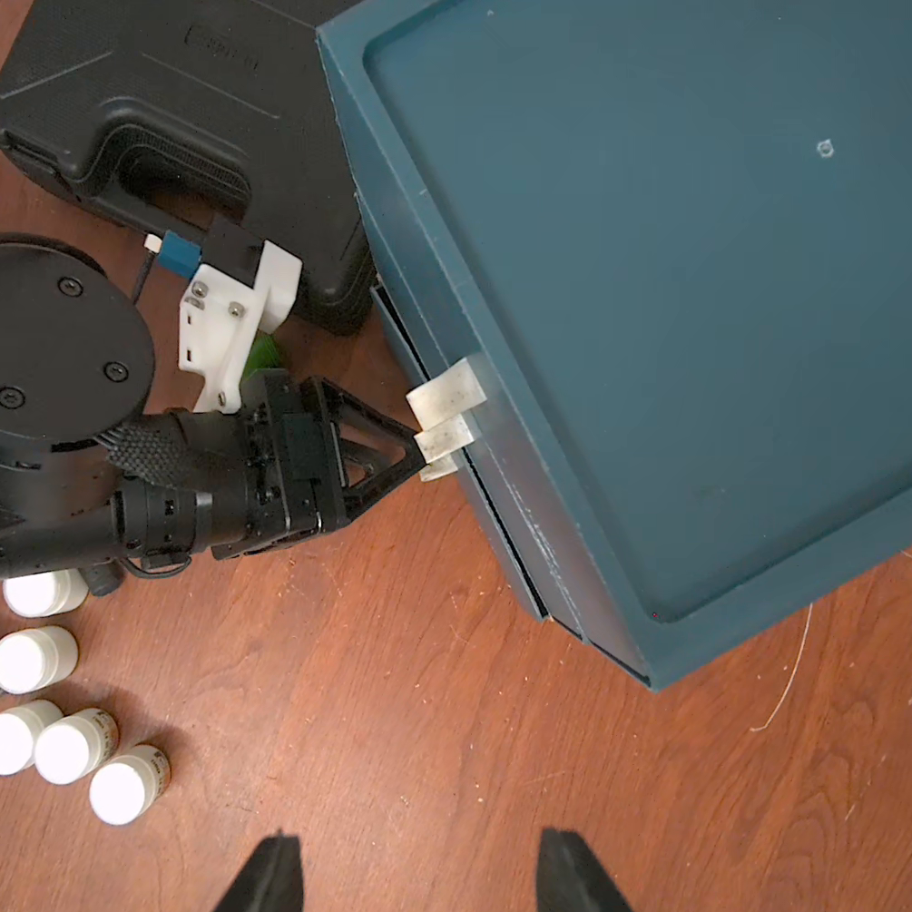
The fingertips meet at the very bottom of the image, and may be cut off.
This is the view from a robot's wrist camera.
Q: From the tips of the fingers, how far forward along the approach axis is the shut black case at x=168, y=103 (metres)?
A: 0.32 metres.
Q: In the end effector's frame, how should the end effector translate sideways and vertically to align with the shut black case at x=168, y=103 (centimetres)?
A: Left: 14 centimetres and up: 13 centimetres.
